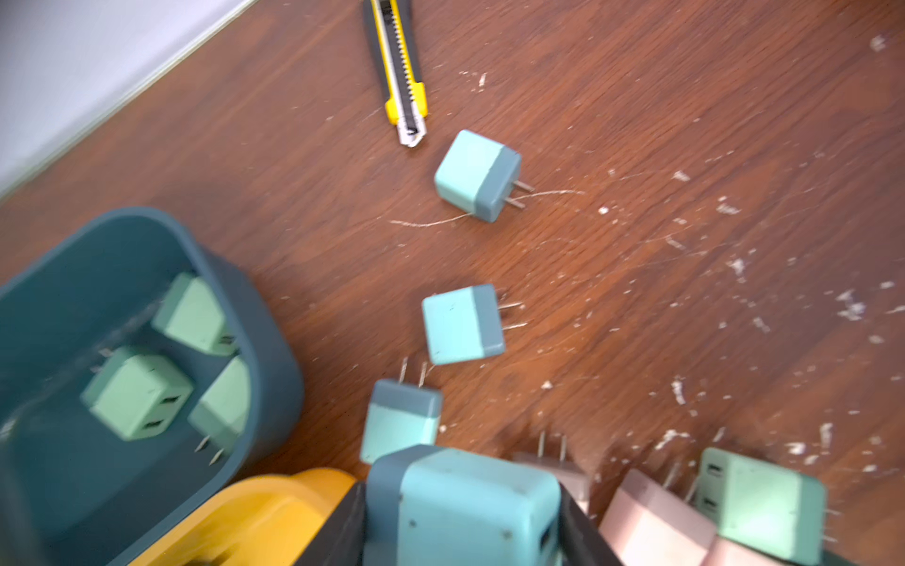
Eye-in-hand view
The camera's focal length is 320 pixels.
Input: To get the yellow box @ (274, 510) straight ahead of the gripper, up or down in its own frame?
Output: Down.
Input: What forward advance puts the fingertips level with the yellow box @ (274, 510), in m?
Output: 0.065 m.
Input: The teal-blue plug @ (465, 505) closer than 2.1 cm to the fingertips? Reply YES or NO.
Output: NO.
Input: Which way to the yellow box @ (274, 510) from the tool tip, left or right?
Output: Left.
